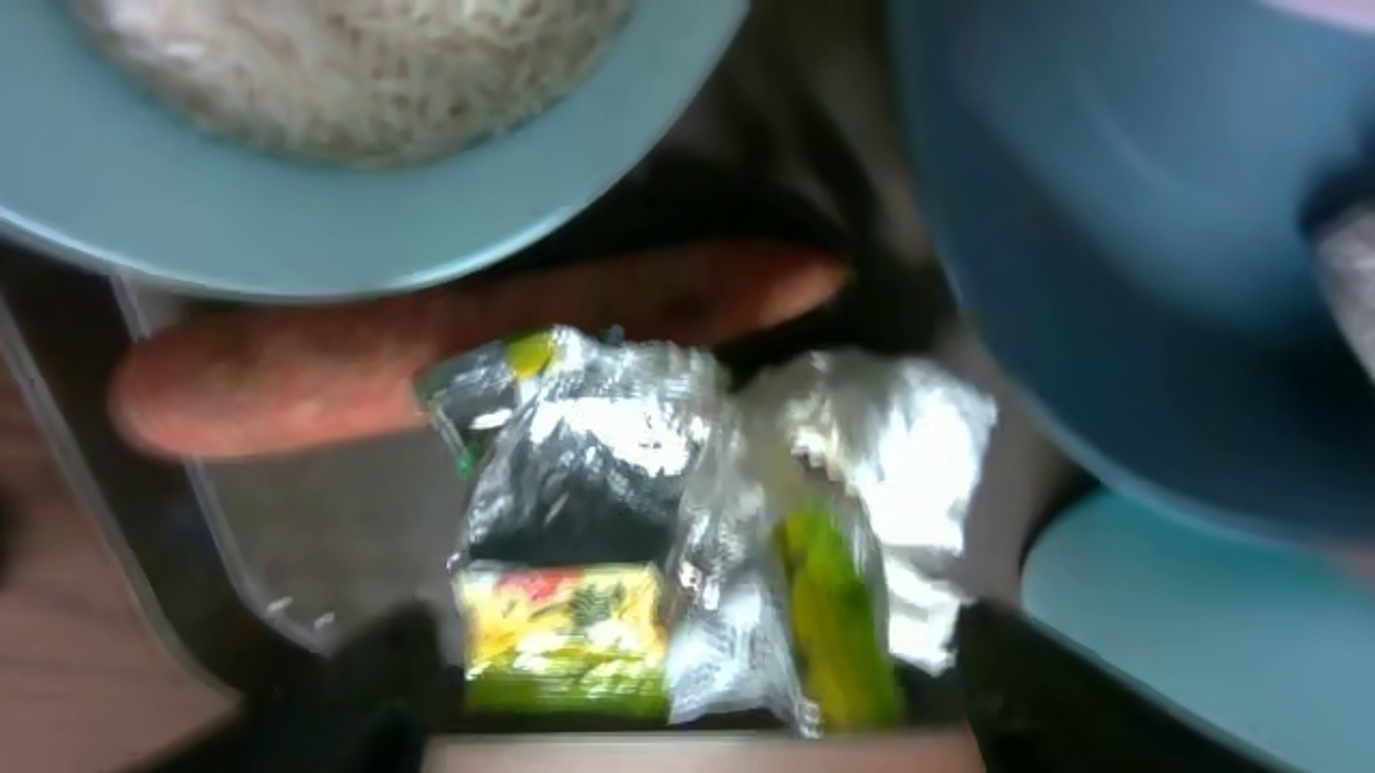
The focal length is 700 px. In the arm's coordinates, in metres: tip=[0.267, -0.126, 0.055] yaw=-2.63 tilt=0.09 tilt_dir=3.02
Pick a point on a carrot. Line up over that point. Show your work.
Carrot: pixel (254, 383)
Where the gripper would land: (685, 616)
Offset right in the picture ≈ -0.073 m
Offset up in the picture ≈ 0.018 m
Picture right, in the arm's axes = (cos(yaw), sin(yaw)) = (cos(-2.63), sin(-2.63)) = (-0.872, -0.490)
Picture up, in the arm's axes = (-sin(yaw), cos(yaw)) = (0.490, -0.872)
Move = offset right × picture right + offset up × picture up = -0.073 × (-0.872, -0.490) + 0.018 × (0.490, -0.872) = (0.072, 0.020) m
Target = tip + move = (0.267, -0.126) + (0.072, 0.020) = (0.339, -0.106) m
Length of the move = √(0.072² + 0.020²) = 0.075 m
Lined up to begin with (within 0.02 m)? 0.075 ≥ 0.02, so no
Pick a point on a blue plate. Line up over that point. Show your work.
Blue plate: pixel (1133, 127)
Where the gripper would land: (685, 616)
Offset right in the picture ≈ 0.084 m
Offset up in the picture ≈ 0.057 m
Picture right, in the arm's axes = (cos(yaw), sin(yaw)) = (cos(-2.63), sin(-2.63)) = (-0.872, -0.490)
Picture up, in the arm's axes = (-sin(yaw), cos(yaw)) = (0.490, -0.872)
Move = offset right × picture right + offset up × picture up = 0.084 × (-0.872, -0.490) + 0.057 × (0.490, -0.872) = (-0.045, -0.091) m
Target = tip + move = (0.267, -0.126) + (-0.045, -0.091) = (0.222, -0.217) m
Length of the move = √((-0.045)² + (-0.091)²) = 0.102 m
Lined up to begin with (within 0.02 m)? 0.102 ≥ 0.02, so no
